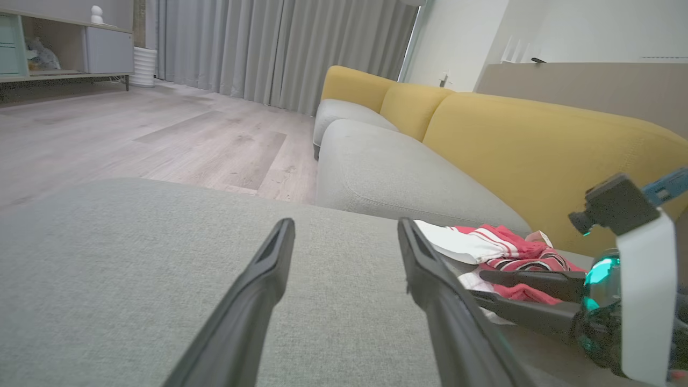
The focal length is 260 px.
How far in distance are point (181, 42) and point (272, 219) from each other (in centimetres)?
368.7

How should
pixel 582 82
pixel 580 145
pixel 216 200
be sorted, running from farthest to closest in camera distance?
pixel 582 82 > pixel 580 145 > pixel 216 200

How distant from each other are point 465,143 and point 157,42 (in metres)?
3.582

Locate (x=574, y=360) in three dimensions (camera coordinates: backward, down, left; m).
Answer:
(-0.236, 0.147, -0.217)

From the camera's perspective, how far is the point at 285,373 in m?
0.171

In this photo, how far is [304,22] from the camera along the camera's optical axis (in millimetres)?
2992

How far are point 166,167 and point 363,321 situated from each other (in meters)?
1.285

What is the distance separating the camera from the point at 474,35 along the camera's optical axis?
180.4 centimetres

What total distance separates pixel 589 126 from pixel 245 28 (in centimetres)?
342.6

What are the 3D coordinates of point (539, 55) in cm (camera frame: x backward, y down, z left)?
(-153.3, -91.4, -118.1)

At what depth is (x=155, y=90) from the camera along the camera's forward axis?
250.4 cm

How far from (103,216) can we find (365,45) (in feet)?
11.540

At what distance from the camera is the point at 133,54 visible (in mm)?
2120

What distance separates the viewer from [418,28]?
2915 millimetres

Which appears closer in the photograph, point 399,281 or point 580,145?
point 399,281

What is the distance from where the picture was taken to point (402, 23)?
3.082 meters

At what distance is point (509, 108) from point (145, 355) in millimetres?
1217

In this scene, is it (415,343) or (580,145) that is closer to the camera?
(415,343)

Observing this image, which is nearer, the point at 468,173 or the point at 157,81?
the point at 468,173

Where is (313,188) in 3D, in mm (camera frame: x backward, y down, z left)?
(-1376, -88, 163)

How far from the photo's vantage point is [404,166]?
2.560 feet

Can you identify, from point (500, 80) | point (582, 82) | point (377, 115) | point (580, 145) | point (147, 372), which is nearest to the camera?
point (147, 372)

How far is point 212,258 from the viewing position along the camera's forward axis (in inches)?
9.84
